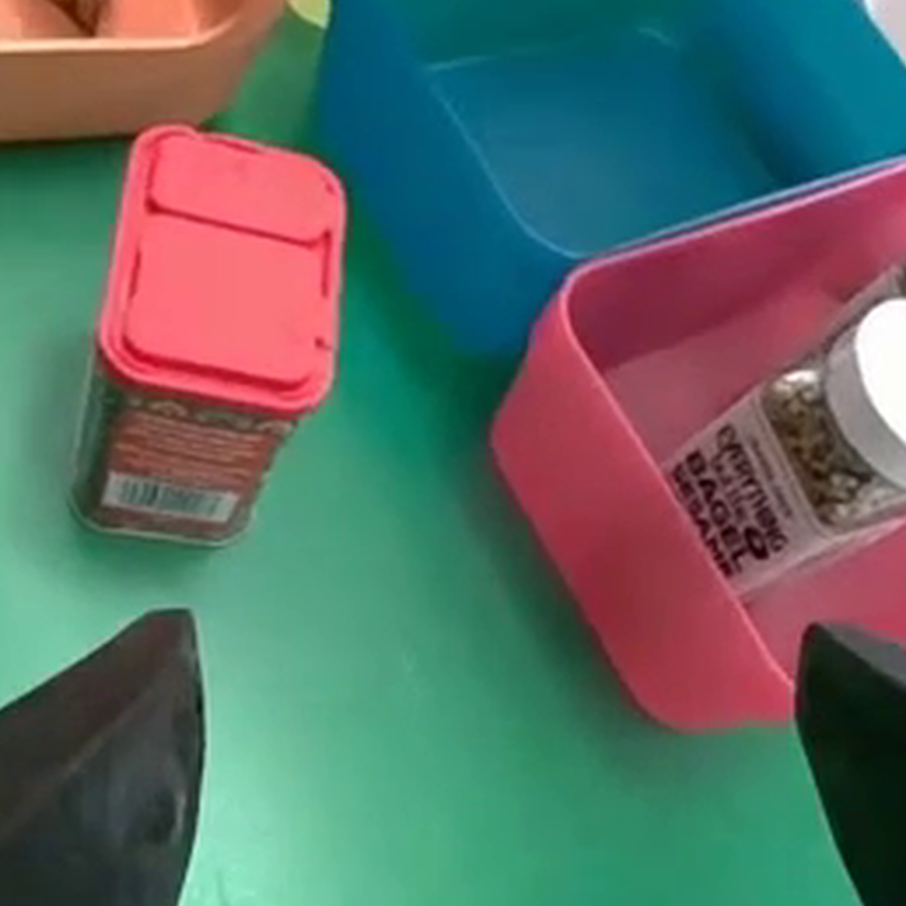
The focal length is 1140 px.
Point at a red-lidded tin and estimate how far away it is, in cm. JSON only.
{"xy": [222, 309], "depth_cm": 23.1}
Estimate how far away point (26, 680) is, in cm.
27.0
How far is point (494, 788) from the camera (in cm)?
29.8
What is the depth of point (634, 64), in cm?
43.9
